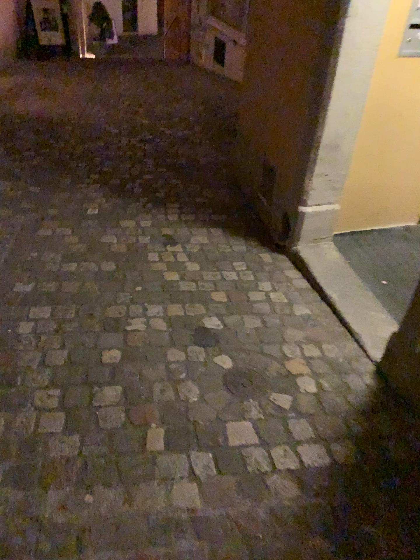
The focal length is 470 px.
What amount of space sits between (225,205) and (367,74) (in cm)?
137

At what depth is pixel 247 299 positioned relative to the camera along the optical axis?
2256 mm

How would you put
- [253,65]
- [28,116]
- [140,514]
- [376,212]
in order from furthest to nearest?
[28,116]
[253,65]
[376,212]
[140,514]

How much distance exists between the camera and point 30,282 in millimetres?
2270

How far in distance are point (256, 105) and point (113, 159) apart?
4.77ft

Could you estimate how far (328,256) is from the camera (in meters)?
2.51

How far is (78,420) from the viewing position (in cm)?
155

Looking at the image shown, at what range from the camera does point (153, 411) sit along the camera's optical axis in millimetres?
1615

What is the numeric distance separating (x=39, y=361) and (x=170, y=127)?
3633mm

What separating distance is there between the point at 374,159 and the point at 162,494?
6.48 ft

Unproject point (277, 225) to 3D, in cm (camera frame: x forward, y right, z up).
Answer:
(274, 40, 29)

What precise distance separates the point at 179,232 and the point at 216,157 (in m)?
1.60

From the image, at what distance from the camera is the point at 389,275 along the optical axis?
8.02 ft

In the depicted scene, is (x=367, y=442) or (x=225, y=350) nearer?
(x=367, y=442)

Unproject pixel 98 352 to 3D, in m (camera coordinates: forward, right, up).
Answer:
(1.86, -0.44, -0.31)

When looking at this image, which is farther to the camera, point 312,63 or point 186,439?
point 312,63

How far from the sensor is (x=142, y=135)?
4.57m

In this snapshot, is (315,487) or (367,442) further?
(367,442)

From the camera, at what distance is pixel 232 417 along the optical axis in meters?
1.62

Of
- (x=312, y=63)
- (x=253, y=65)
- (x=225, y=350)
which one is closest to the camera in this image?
(x=225, y=350)

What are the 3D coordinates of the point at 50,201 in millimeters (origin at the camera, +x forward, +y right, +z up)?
(3154, -1075, 492)

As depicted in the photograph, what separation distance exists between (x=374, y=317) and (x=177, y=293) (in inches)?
36.4

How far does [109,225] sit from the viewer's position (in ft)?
9.39
